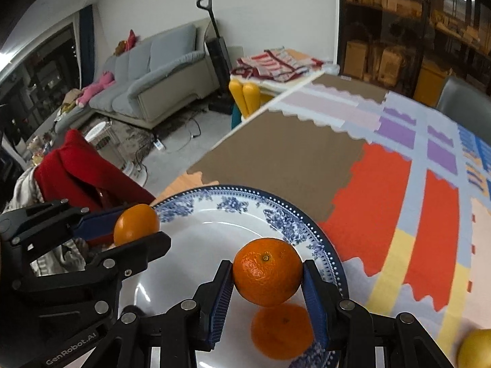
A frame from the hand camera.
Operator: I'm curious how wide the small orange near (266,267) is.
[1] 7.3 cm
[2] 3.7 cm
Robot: 2
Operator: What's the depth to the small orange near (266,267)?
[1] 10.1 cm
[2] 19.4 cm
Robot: 1
